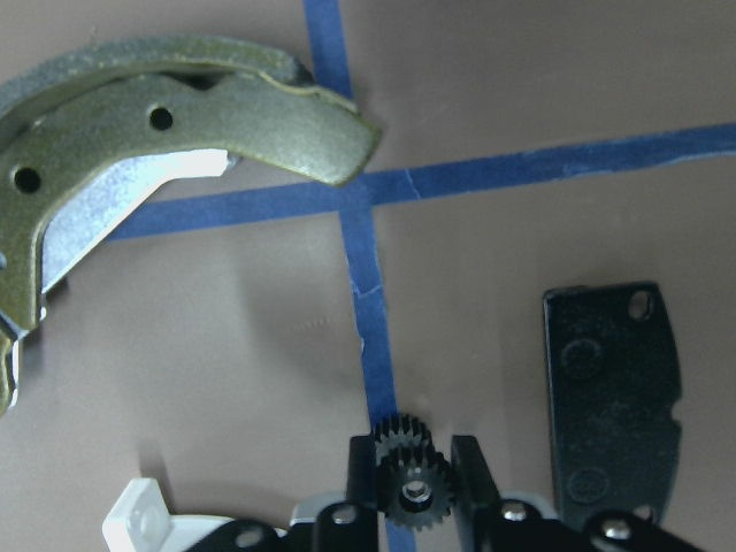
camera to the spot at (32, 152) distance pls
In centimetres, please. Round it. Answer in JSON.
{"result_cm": 14}
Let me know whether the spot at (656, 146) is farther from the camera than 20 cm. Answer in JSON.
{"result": false}
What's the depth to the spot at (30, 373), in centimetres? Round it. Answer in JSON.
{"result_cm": 18}
